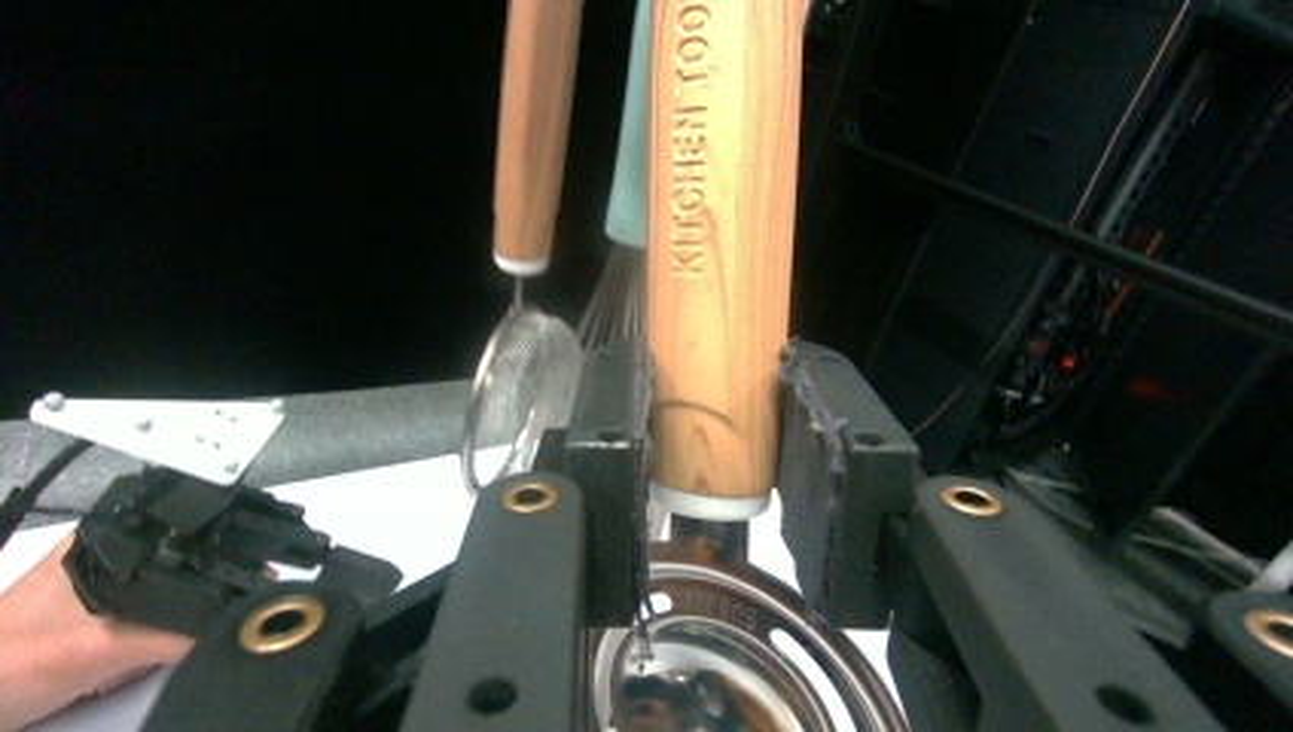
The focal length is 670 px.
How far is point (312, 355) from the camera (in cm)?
130.0
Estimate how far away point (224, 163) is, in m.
1.043
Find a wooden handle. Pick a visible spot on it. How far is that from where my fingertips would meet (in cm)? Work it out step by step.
Where the fingertips would meet: pixel (698, 403), depth ~ 11.2 cm
Wooden handle: pixel (724, 41), depth ~ 9.2 cm
Forward = object depth - fingertip depth = 9.2 - 11.2 = -2.0 cm
Right of the fingertips ~ 0.2 cm
Down from the fingertips ~ -5.2 cm
Total distance = sqrt(forward**2 + right**2 + down**2) = sqrt((-2.0)**2 + 0.2**2 + (-5.2)**2) = 5.6 cm
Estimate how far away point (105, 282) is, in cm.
105.8
